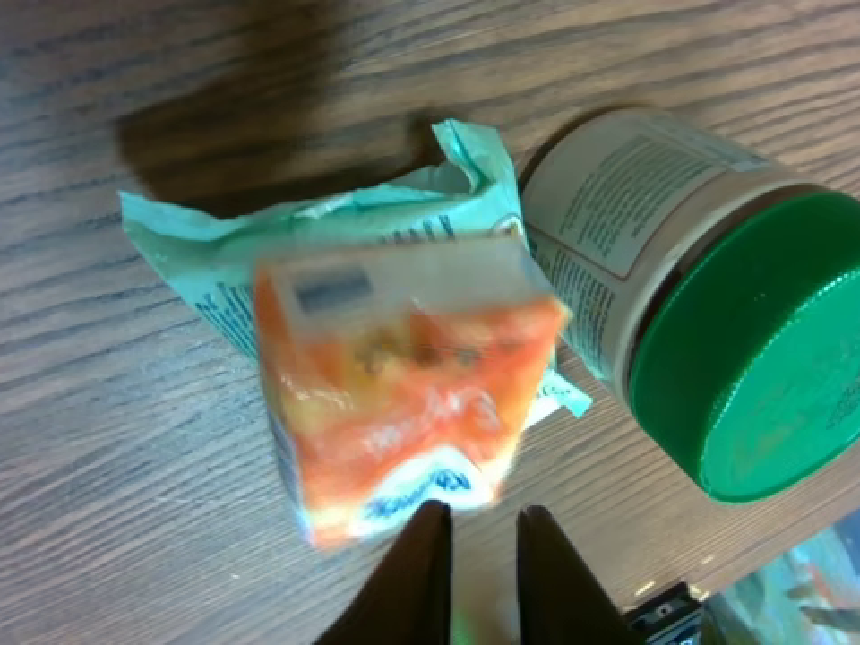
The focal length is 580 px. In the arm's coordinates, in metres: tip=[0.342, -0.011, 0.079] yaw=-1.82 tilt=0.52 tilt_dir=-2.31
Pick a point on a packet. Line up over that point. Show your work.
Packet: at (407, 355)
Where the gripper would land: (433, 430)
Error right in the picture ≈ -0.002 m
Error up in the picture ≈ 0.017 m
Picture right, in the arm's axes = (cos(yaw), sin(yaw)) = (cos(-1.82), sin(-1.82)) = (-0.247, -0.969)
Picture up, in the arm's axes = (-sin(yaw), cos(yaw)) = (0.969, -0.247)
Move = error right × picture right + error up × picture up = -0.002 × (-0.247, -0.969) + 0.017 × (0.969, -0.247) = (0.017, -0.002) m
New position = tip + move = (0.342, -0.011) + (0.017, -0.002) = (0.359, -0.013) m
Length of the move = √(0.017² + (-0.002)²) = 0.017 m
Lined up before moving (within 0.02 m)? 0.017 < 0.02, so yes
